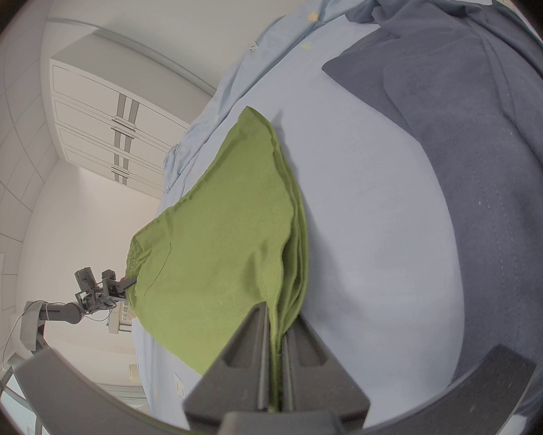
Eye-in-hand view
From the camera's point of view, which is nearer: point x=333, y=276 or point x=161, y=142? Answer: point x=333, y=276
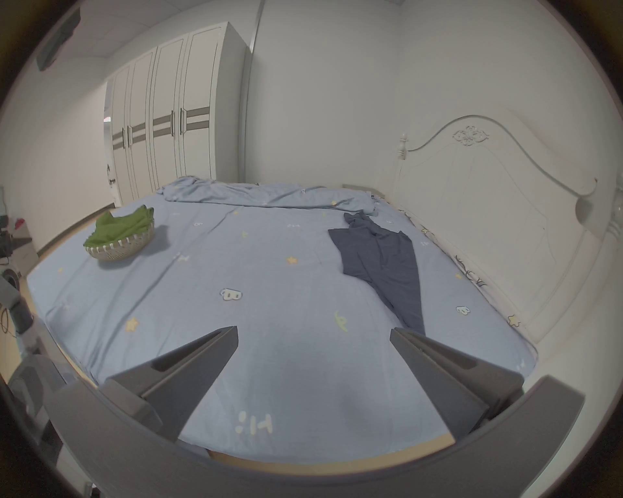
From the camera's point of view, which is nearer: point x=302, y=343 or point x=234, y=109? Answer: point x=302, y=343
